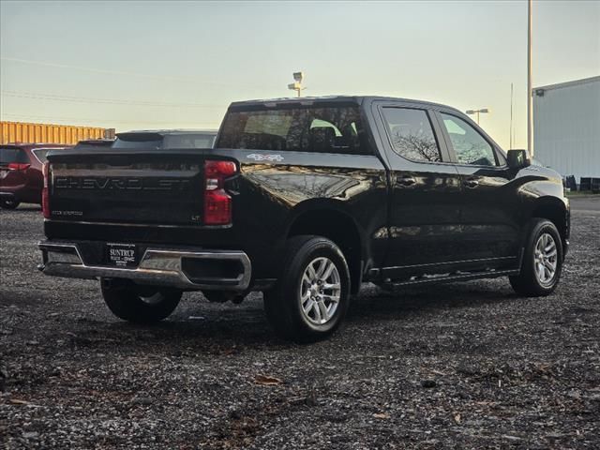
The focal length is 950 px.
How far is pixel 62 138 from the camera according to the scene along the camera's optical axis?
49438 millimetres

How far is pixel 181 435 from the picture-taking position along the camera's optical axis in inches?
180

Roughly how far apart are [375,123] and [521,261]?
8.21 feet

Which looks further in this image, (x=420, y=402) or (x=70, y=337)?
(x=70, y=337)

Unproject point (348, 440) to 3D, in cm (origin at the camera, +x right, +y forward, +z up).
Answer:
(23, 451, -102)

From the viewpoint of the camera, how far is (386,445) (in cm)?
442

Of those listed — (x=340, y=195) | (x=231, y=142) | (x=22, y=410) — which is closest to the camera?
(x=22, y=410)

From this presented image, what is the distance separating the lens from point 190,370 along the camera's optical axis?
597cm

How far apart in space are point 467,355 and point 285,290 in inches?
52.9

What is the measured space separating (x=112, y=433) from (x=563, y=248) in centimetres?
681

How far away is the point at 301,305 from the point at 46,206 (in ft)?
7.21

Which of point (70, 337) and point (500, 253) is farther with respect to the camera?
point (500, 253)

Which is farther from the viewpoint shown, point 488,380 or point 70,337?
point 70,337

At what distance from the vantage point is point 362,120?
7.84 m

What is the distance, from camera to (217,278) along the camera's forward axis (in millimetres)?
6457

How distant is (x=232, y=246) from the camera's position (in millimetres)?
6492

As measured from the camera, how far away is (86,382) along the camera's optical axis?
18.6 feet

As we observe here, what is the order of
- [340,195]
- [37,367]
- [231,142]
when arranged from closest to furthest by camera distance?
1. [37,367]
2. [340,195]
3. [231,142]

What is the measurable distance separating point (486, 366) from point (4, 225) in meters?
15.0

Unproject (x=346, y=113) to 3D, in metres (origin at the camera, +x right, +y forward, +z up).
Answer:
(0.39, 7.96, 0.93)

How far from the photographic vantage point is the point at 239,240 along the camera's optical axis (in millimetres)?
6508

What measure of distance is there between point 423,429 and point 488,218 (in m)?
4.48

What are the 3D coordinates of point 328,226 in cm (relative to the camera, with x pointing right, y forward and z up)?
(23, 753, -1)
